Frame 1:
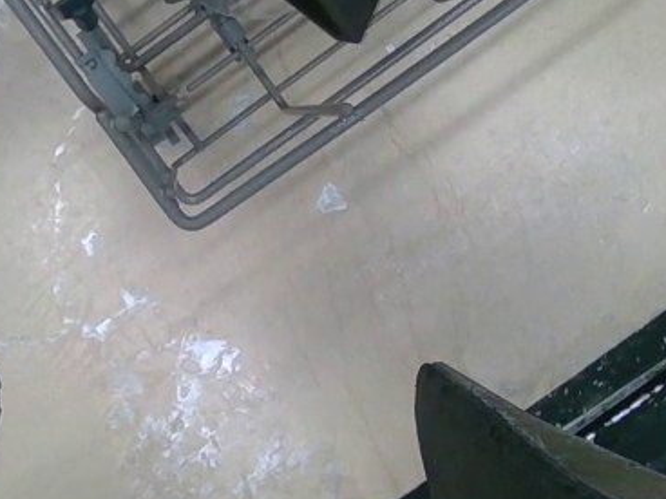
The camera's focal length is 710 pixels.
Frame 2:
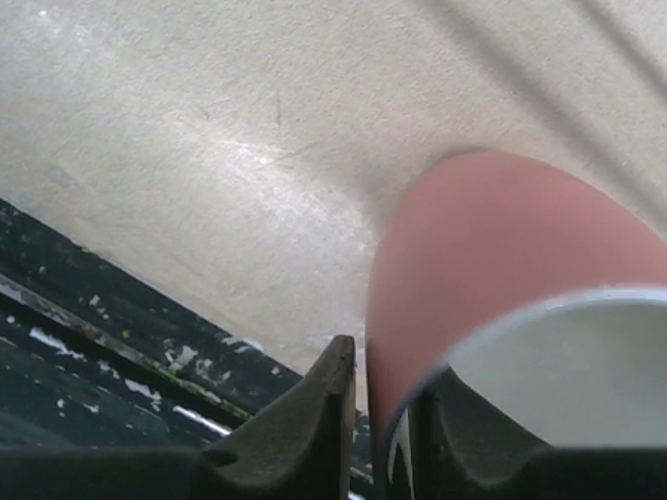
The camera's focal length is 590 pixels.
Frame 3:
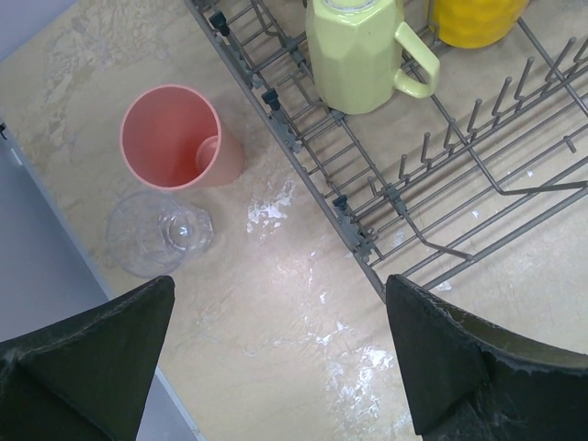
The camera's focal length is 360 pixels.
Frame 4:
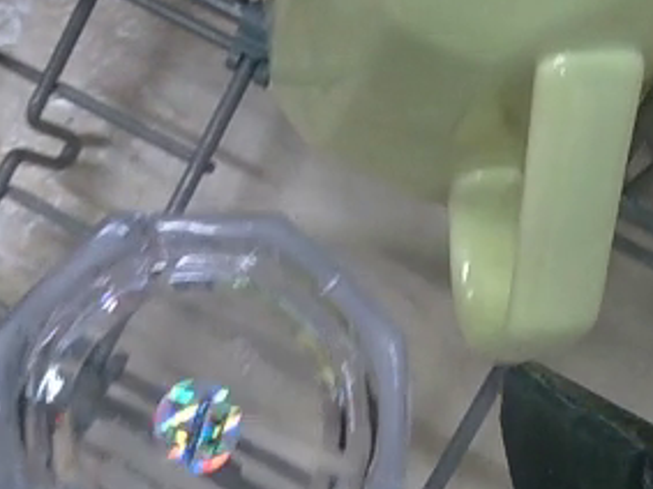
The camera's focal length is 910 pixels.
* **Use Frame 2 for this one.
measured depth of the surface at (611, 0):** 16.5 centimetres
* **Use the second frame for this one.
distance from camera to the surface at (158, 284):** 20.9 centimetres
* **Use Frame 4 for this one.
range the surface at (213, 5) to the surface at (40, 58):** 5.7 centimetres
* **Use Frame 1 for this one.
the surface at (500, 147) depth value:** 40.8 centimetres
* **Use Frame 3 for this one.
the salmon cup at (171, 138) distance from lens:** 35.7 centimetres
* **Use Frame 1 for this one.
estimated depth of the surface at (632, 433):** 46.3 centimetres
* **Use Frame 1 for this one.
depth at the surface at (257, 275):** 39.2 centimetres
